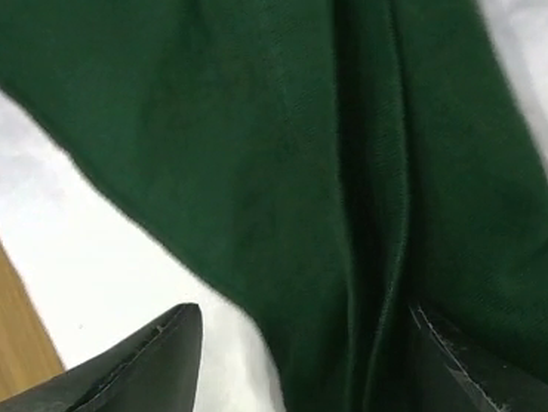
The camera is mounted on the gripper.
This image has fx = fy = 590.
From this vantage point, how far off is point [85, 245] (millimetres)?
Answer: About 194 mm.
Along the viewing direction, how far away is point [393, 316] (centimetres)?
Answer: About 13.7 cm.
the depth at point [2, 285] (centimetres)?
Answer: About 25.0 cm.
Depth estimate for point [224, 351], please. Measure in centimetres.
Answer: About 17.9 cm.
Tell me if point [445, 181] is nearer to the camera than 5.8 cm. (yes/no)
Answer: No.
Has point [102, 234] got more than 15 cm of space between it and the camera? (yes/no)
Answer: Yes.
